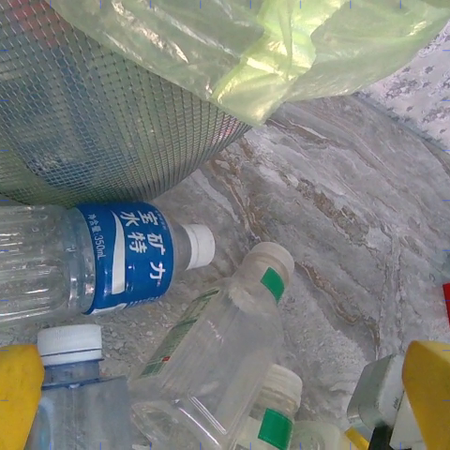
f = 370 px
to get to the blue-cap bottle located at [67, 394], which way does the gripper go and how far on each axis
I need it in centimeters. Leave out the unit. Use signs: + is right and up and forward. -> [-7.1, -7.3, 5.0]
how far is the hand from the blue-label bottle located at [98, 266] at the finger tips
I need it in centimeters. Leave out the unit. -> 10.9
